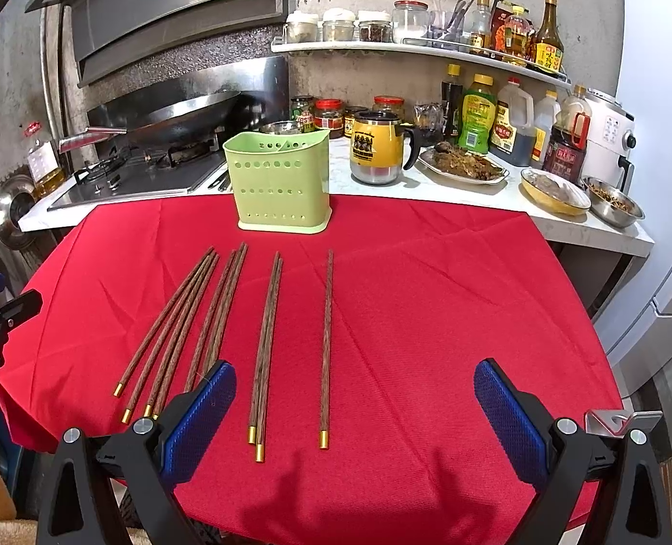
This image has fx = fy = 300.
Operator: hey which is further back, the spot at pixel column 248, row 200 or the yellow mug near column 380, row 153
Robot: the yellow mug near column 380, row 153
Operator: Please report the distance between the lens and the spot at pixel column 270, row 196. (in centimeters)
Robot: 40.0 cm
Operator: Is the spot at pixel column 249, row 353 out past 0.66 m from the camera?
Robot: no
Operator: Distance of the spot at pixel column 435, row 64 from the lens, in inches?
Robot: 25.8 in
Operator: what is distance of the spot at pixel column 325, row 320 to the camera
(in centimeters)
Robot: 30.9 cm
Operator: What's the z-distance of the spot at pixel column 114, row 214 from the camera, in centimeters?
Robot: 52.2 cm
